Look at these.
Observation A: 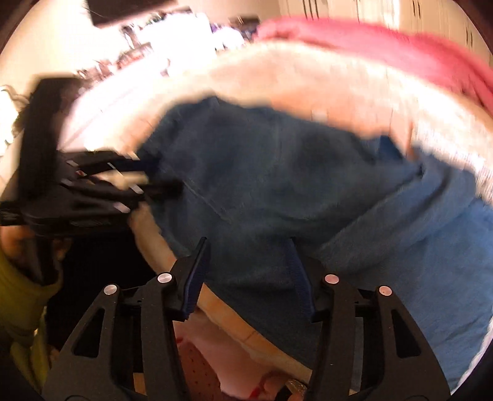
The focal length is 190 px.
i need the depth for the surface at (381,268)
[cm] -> 10.1 cm
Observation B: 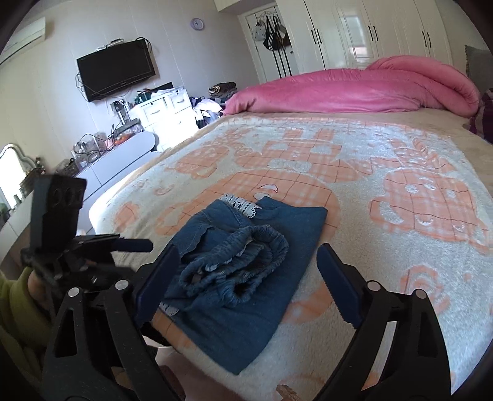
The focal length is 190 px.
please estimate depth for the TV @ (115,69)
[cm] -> 117.6 cm
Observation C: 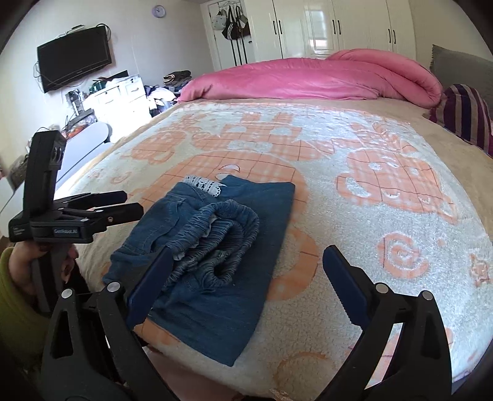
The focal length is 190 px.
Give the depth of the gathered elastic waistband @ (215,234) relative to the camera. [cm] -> 20.1 cm
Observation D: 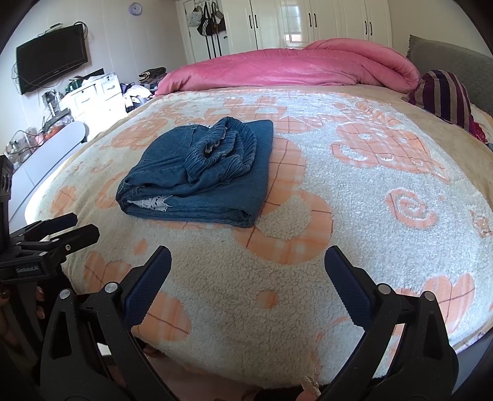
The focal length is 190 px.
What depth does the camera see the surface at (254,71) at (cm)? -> 73.8 cm
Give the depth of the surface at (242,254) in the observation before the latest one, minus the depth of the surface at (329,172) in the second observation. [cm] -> -16.0 cm
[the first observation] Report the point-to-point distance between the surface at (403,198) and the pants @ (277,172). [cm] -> 10.8 cm
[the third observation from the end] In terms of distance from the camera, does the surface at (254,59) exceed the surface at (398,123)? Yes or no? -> yes
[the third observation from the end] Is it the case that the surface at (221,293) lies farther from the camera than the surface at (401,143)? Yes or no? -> no
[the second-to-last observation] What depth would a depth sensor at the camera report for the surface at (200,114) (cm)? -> 69.1 cm
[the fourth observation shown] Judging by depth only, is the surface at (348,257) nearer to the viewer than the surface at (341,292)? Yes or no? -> no
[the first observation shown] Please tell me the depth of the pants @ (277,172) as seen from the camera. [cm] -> 14.4 cm
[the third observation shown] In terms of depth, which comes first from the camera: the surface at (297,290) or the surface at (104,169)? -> the surface at (297,290)
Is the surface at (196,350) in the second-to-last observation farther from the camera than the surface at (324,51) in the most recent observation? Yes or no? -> no
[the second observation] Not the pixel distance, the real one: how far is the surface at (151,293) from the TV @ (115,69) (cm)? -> 206.5 cm
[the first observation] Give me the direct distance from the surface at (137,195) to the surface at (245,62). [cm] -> 53.1 cm
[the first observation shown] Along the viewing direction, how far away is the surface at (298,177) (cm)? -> 14.0 cm
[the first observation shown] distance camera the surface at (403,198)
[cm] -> 11.3 cm
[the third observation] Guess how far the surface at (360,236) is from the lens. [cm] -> 19.8 cm
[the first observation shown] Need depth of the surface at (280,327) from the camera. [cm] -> 9.6 cm
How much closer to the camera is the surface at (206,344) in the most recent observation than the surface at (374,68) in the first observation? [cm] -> 28.6 cm
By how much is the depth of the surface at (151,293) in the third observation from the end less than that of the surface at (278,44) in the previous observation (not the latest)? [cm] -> 191.0 cm
